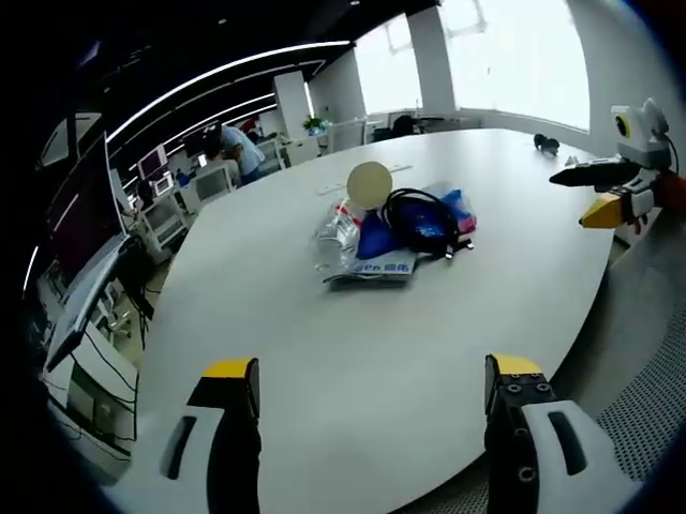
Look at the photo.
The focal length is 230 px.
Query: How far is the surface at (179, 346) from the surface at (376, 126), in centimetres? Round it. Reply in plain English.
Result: Straight-line distance, the surface at (179, 346) to the surface at (376, 126): 351 centimetres.
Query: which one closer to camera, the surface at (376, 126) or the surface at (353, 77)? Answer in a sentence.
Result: Measured from the camera, the closer of the surface at (376, 126) and the surface at (353, 77) is the surface at (376, 126).
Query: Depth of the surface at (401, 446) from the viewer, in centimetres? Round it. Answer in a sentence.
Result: As far as I can tell, the surface at (401, 446) is 12 centimetres from the camera.
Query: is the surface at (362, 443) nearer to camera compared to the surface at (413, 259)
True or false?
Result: true
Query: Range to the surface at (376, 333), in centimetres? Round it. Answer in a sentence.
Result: From where the picture was taken, the surface at (376, 333) is about 21 centimetres away.
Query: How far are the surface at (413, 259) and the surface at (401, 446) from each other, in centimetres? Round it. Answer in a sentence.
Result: The distance separating the surface at (413, 259) and the surface at (401, 446) is roughly 20 centimetres.
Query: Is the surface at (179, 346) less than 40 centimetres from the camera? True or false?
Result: true
